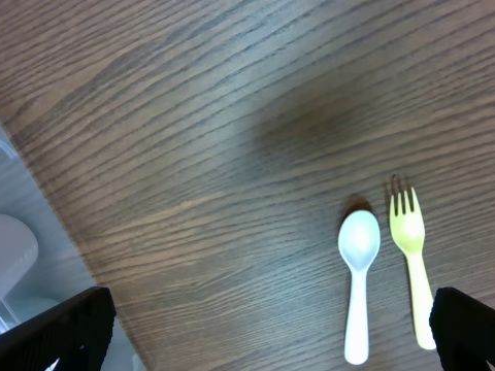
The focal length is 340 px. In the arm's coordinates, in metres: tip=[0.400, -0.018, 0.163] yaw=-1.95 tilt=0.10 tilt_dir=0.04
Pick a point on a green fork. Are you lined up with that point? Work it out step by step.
Green fork: pixel (406, 221)
Spot straight below the gripper: (277, 155)
Offset right in the image ≈ 0.101 m
Offset up in the image ≈ -0.048 m
Image right, in the arm's axes = (cos(yaw), sin(yaw)) = (cos(-1.95), sin(-1.95)) = (-0.370, -0.929)
Image up, in the arm's axes = (-sin(yaw), cos(yaw)) = (0.929, -0.370)
Move = offset right × image right + offset up × image up = 0.101 × (-0.370, -0.929) + (-0.048) × (0.929, -0.370) = (-0.082, -0.076) m
Goal = tip + move = (0.400, -0.018) + (-0.082, -0.076) = (0.318, -0.094) m
Distance to move = √((-0.082)² + (-0.076)²) = 0.112 m
Lined up (within 0.02 m)? 0.112 ≥ 0.02, so no
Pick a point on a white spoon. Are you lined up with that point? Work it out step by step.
White spoon: pixel (360, 228)
Spot straight below the gripper: (277, 155)
Offset right in the image ≈ 0.065 m
Offset up in the image ≈ -0.054 m
Image right, in the arm's axes = (cos(yaw), sin(yaw)) = (cos(-1.95), sin(-1.95)) = (-0.370, -0.929)
Image up, in the arm's axes = (-sin(yaw), cos(yaw)) = (0.929, -0.370)
Move = offset right × image right + offset up × image up = 0.065 × (-0.370, -0.929) + (-0.054) × (0.929, -0.370) = (-0.074, -0.040) m
Goal = tip + move = (0.400, -0.018) + (-0.074, -0.040) = (0.326, -0.058) m
Distance to move = √((-0.074)² + (-0.040)²) = 0.084 m
Lined up (within 0.02 m)? 0.084 ≥ 0.02, so no
